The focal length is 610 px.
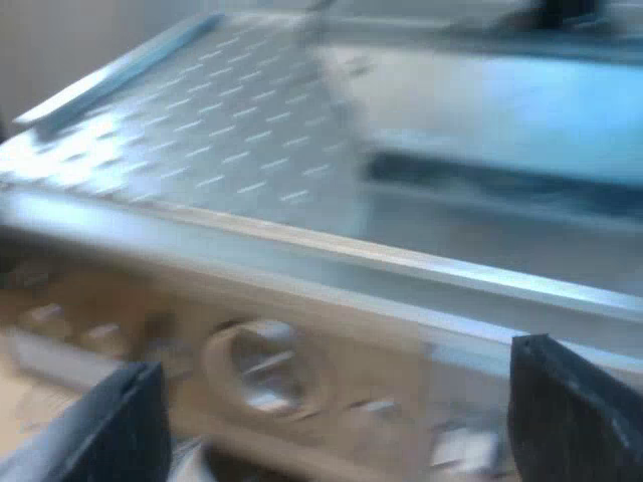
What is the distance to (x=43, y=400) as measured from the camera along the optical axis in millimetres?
440

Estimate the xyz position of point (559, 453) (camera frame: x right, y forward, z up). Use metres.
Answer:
(0.035, 0.095, -0.031)

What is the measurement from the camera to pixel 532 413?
10.3 centimetres

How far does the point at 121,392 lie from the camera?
98 millimetres

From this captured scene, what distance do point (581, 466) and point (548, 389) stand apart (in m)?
0.013

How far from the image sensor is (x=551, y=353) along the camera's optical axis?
103mm

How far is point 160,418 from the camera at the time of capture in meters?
0.107

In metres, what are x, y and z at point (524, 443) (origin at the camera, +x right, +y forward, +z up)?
(0.033, 0.106, -0.033)

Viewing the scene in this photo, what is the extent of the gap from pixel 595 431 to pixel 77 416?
0.243ft

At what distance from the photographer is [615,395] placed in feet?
0.289

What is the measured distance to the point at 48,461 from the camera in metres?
0.079

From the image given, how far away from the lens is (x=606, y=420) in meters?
0.084

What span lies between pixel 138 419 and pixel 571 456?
0.067 m

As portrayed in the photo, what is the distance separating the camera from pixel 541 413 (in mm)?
101

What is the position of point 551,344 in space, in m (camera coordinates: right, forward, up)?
(0.038, 0.106, -0.016)
